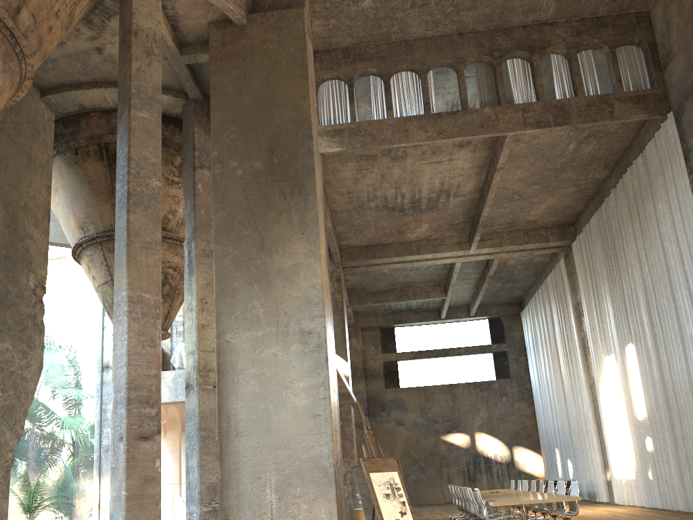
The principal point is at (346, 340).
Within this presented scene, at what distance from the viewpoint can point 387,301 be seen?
26.1 meters

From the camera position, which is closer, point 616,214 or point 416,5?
point 416,5

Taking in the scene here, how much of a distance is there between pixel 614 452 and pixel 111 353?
48.0ft

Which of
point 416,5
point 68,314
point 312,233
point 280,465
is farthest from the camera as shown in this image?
point 68,314

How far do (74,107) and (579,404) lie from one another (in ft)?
60.7

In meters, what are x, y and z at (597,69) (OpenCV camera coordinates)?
(7.23, -7.81, 17.15)

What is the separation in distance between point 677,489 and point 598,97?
9.41 m

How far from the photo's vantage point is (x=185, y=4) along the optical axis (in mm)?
6400

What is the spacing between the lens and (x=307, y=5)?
6.96m

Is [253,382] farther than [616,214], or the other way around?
[616,214]

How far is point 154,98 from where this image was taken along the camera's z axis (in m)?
5.79

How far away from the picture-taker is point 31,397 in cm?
698

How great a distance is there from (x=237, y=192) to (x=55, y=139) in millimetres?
3618

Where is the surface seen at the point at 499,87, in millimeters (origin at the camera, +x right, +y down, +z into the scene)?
(3545, -5885, 13816)

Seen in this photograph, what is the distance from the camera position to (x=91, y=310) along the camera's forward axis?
28.6m

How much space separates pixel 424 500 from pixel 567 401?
8.91 meters

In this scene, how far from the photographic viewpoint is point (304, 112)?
6.30 meters

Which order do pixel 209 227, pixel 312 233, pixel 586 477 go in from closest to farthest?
1. pixel 312 233
2. pixel 209 227
3. pixel 586 477

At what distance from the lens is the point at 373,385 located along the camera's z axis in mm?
29415

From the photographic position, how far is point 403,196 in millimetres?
17526

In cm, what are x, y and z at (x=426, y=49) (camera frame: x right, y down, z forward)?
(191, -693, 1420)

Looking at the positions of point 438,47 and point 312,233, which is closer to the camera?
point 312,233

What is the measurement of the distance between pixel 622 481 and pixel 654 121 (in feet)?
32.8
